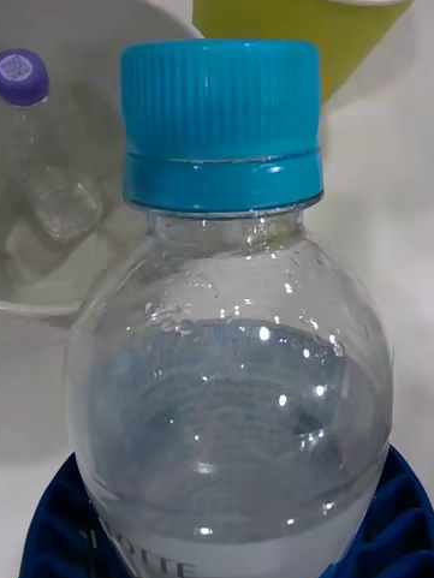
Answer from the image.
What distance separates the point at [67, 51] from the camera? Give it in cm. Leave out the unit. 31.4
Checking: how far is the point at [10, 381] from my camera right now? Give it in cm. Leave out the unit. 43.0
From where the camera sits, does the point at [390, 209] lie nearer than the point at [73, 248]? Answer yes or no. no
